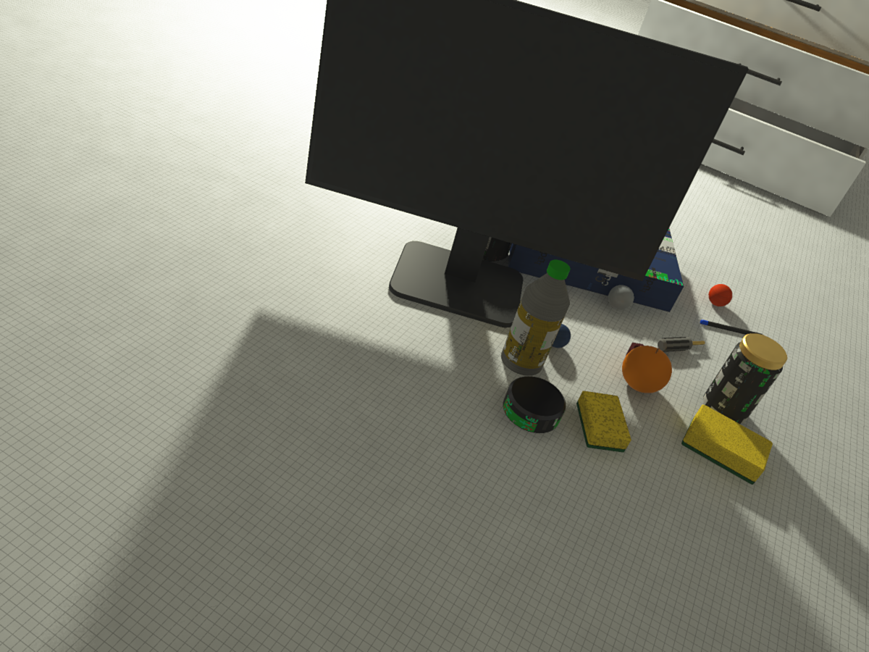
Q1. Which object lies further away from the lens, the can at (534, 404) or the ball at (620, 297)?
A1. ball

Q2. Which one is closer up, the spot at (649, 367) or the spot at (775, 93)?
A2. spot at (649, 367)

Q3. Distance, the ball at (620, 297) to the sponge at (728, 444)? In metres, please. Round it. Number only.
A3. 0.3

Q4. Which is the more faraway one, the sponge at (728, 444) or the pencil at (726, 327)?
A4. pencil

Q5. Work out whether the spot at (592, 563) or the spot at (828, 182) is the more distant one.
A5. spot at (828, 182)

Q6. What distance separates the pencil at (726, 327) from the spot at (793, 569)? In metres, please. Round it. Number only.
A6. 0.5

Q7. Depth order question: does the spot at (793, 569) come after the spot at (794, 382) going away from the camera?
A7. no

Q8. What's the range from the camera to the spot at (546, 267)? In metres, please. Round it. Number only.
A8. 1.3

